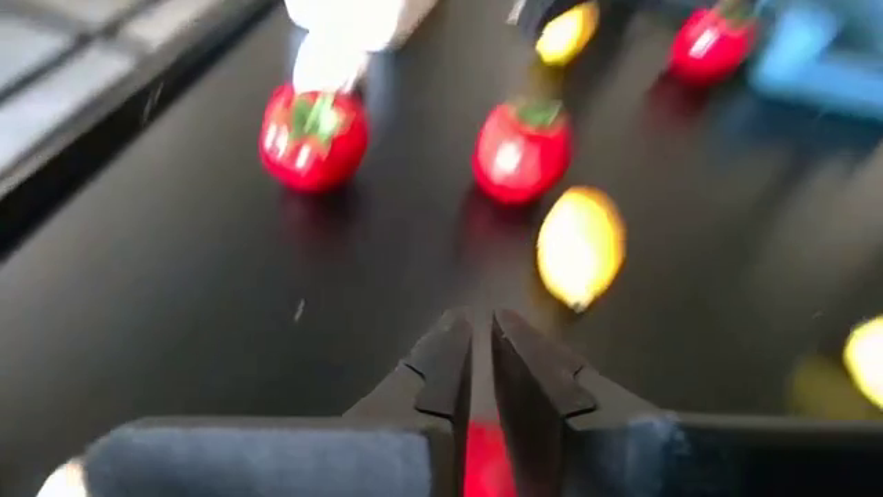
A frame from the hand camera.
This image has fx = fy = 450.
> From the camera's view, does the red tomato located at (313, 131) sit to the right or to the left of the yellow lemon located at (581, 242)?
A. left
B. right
A.
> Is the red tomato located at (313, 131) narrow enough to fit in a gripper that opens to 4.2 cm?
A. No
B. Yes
A.
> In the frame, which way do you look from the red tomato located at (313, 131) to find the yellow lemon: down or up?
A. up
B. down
B.
